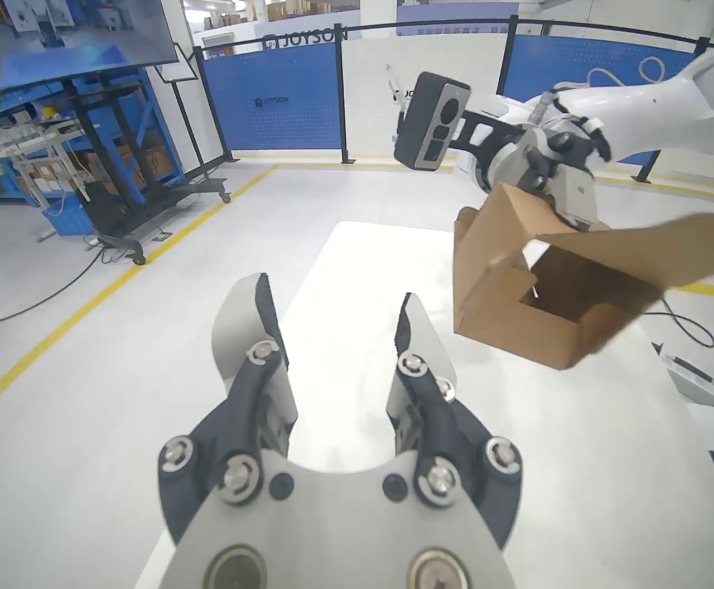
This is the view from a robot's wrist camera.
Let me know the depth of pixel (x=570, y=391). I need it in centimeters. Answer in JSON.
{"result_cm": 34.0}
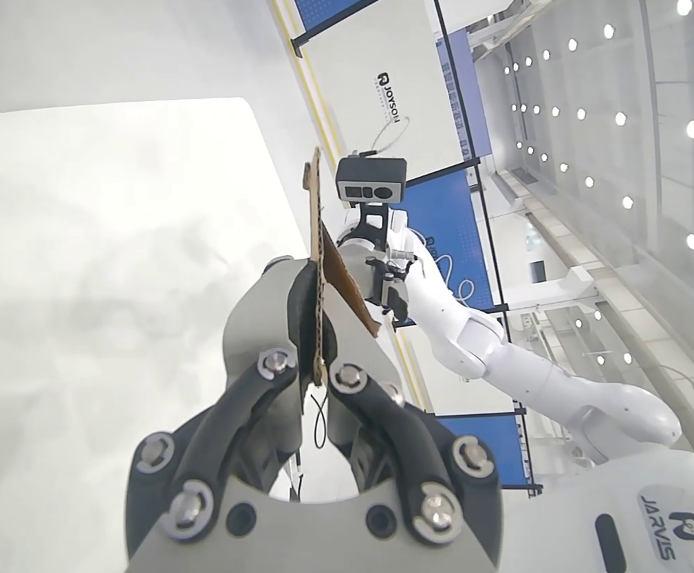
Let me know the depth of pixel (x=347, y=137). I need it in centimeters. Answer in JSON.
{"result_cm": 304.4}
